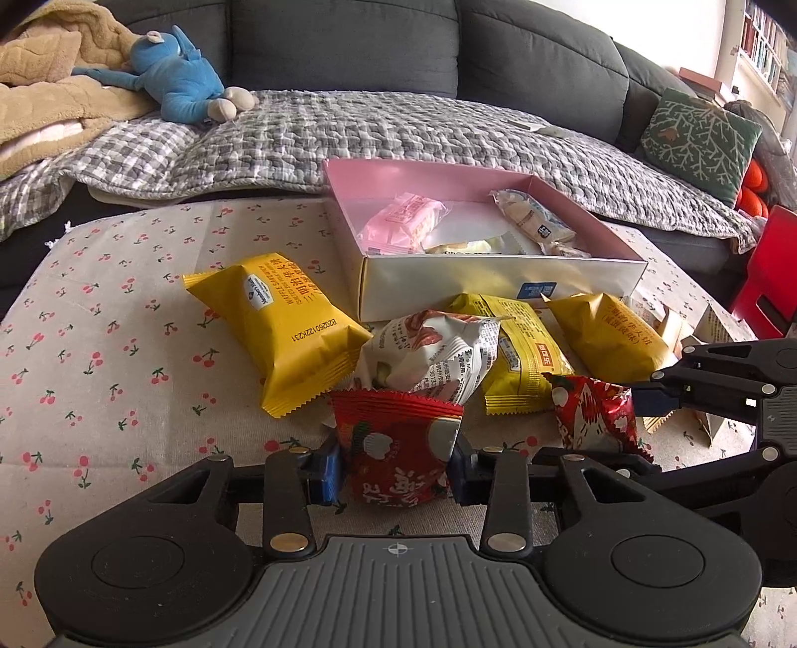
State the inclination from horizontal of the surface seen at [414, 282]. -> 90 deg.
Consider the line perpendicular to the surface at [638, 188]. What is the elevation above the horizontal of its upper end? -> 62 deg.
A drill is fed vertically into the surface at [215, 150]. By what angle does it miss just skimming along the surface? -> 72 deg.
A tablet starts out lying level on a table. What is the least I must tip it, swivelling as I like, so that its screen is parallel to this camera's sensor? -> 49 deg.
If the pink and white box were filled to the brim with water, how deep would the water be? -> 1.9 inches.
